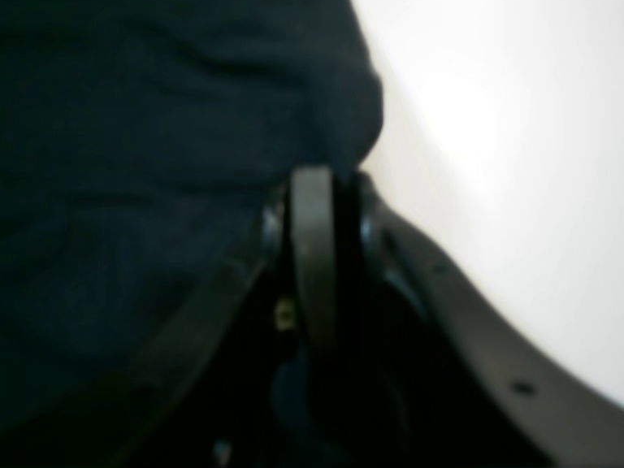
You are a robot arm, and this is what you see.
The 3D distance between the spot at (296, 236) and the spot at (11, 118) comes to four inches.
For the spot at (296, 236) versus the spot at (144, 70), the deeper object is the spot at (144, 70).
In camera coordinates, the spot at (548, 23) has a depth of six inches.
